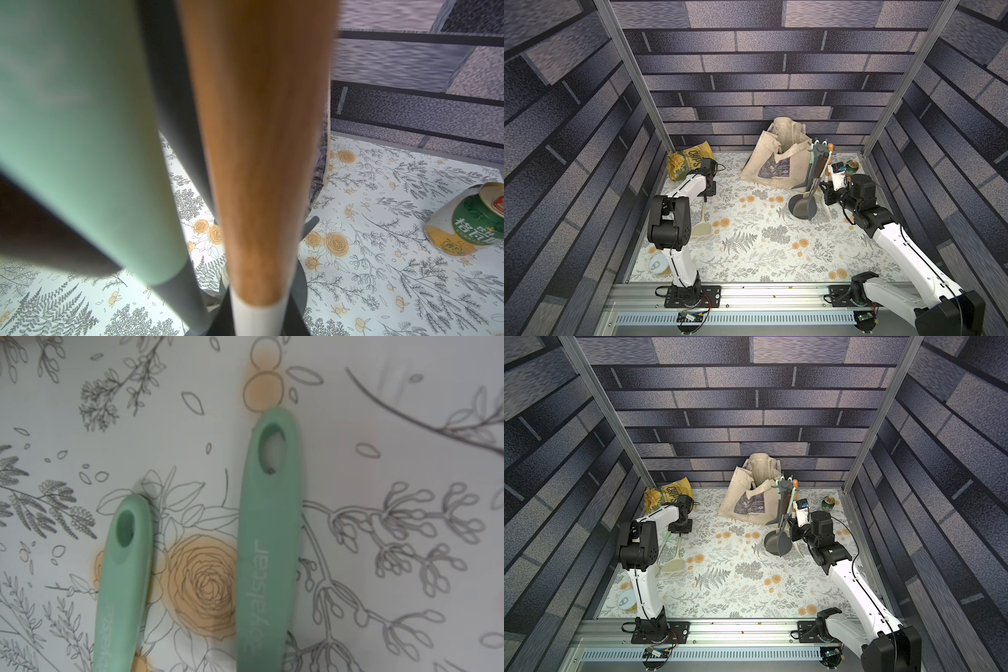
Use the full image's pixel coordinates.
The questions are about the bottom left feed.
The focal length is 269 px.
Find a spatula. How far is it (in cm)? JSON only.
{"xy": [266, 575], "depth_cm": 8.4}
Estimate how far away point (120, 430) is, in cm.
10.1
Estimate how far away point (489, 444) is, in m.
0.07
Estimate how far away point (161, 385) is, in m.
0.09
